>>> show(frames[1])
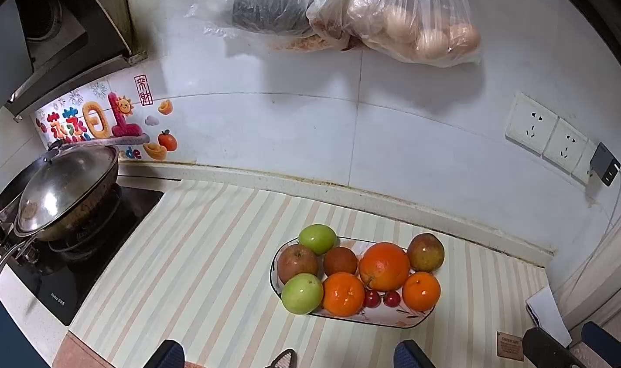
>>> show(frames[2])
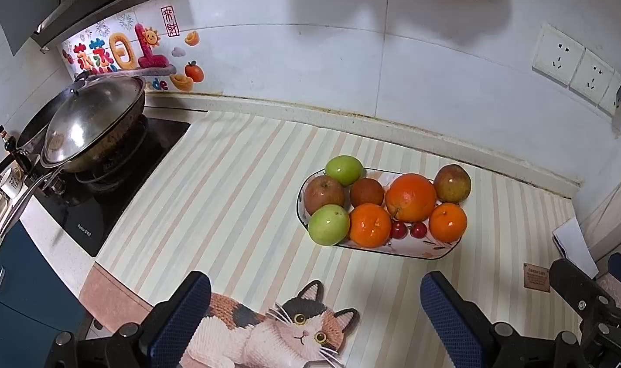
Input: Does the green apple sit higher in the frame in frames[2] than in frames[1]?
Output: yes
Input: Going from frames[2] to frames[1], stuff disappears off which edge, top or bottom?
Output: bottom
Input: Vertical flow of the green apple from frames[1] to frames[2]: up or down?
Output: up
